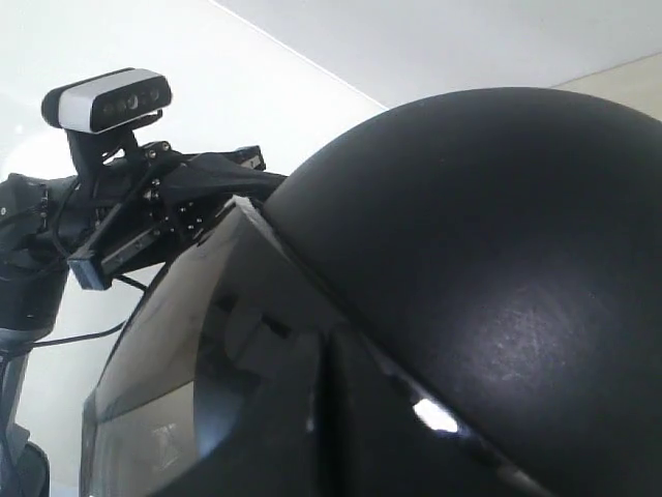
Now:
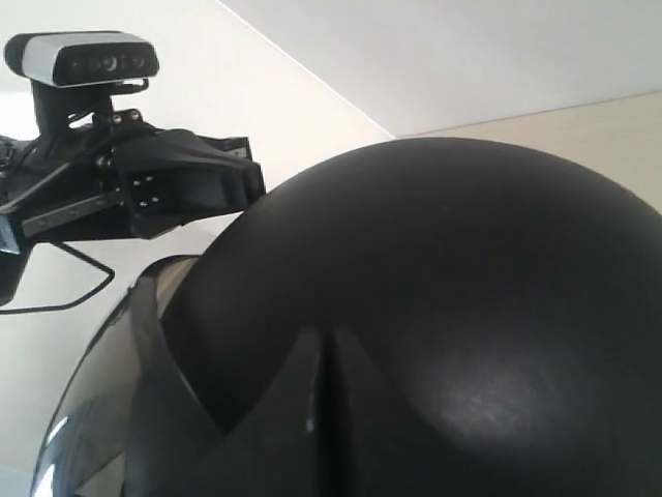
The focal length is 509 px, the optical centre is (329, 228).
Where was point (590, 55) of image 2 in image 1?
[612, 15]
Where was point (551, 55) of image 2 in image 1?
[572, 20]
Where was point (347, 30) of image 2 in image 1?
[361, 24]
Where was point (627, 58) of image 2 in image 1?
[650, 13]
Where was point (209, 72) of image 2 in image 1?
[232, 81]
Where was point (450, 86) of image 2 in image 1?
[471, 66]
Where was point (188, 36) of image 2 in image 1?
[209, 48]
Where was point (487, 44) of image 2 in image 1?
[505, 17]
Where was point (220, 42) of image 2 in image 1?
[240, 51]
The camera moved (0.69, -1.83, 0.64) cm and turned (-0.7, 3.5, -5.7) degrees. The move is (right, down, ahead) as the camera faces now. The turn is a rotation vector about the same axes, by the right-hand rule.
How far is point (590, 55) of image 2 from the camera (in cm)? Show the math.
Same point in image 1: (612, 15)
Lens distortion: small
Corrected for the turn = (612, 15) rotated by (0.7, -3.5, 5.7) degrees = (593, 42)
Parallax in y = 42 - 55 = -13 px
Pixels from centre = 42 - 228 = -186 px
Depth = (focal length × move down - pixels from centre × move ahead) / parallax = (509 × (-1.83) - (-186) × 0.64) / (-13) = (-931.47 - (-119.04)) / (-13) = -812.43 / (-13) = 62.5 cm
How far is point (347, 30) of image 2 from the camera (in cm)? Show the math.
Same point in image 1: (361, 24)
Lens distortion: small
Corrected for the turn = (361, 24) rotated by (0.7, -3.5, 5.7) degrees = (350, 20)
Parallax in y = 20 - 30 = -10 px
Pixels from centre = 20 - 228 = -208 px
Depth = (focal length × move down - pixels from centre × move ahead) / parallax = (509 × (-1.83) - (-208) × 0.64) / (-10) = (-931.47 - (-133.12)) / (-10) = -798.35 / (-10) = 79.8 cm
